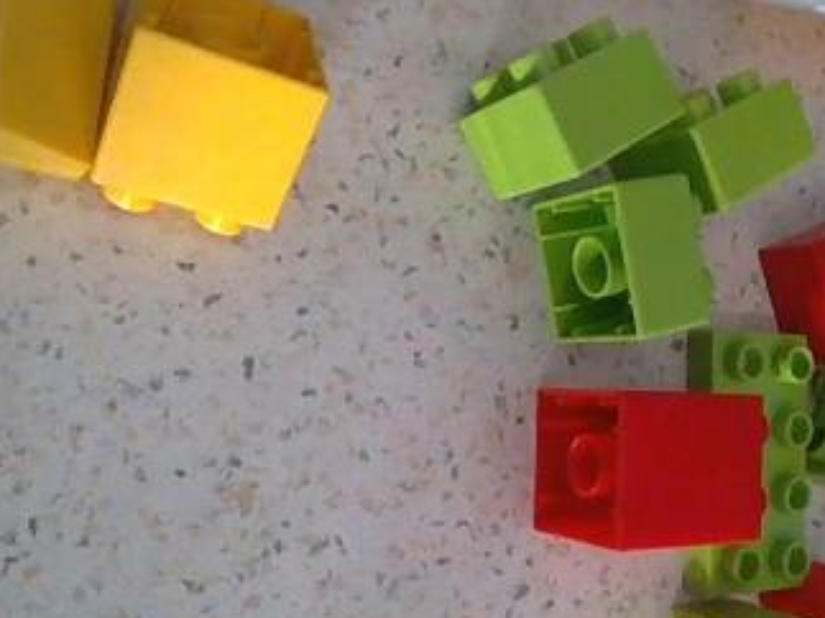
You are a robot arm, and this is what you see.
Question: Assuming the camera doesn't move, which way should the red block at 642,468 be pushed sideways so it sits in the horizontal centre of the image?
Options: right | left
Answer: left

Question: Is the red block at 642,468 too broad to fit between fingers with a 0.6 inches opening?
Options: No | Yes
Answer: Yes

